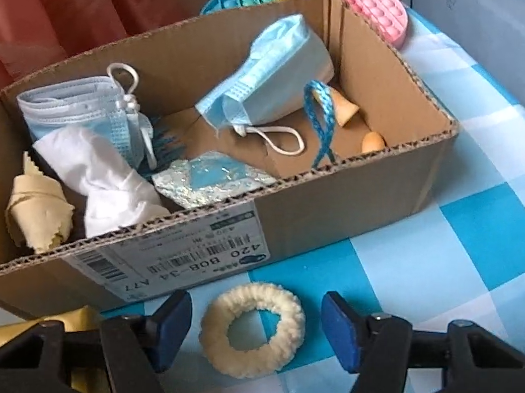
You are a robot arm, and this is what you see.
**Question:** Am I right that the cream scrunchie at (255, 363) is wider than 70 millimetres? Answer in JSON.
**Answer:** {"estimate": false}

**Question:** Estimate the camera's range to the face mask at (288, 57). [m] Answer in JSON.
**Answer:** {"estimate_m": 0.19}

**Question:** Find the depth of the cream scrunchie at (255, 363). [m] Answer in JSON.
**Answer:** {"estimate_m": 0.15}

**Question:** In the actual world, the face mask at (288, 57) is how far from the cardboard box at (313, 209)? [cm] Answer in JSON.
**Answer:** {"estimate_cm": 9}

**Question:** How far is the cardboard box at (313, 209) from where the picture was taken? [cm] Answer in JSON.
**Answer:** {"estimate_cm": 15}

